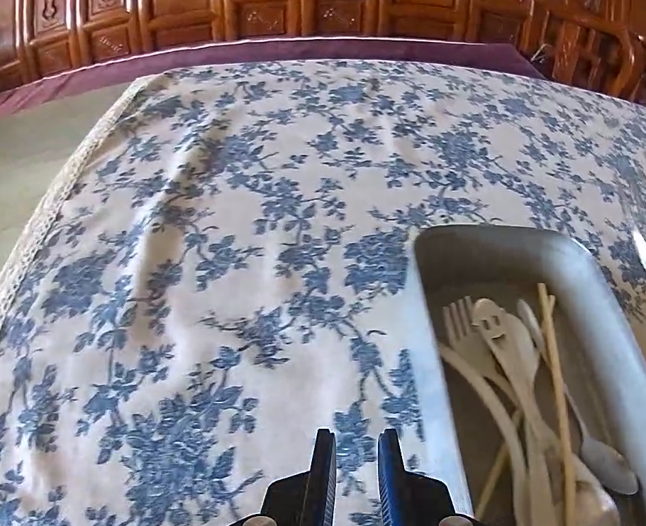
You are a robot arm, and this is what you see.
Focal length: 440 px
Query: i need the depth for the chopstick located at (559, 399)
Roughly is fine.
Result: 213 millimetres.
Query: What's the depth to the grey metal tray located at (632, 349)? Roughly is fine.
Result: 193 millimetres.
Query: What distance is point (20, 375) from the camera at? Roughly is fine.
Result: 243 millimetres.
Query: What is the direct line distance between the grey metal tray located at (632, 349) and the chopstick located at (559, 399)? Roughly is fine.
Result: 52 millimetres.
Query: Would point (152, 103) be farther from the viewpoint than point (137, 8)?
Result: No.
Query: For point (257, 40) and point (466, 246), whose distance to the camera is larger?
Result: Point (257, 40).
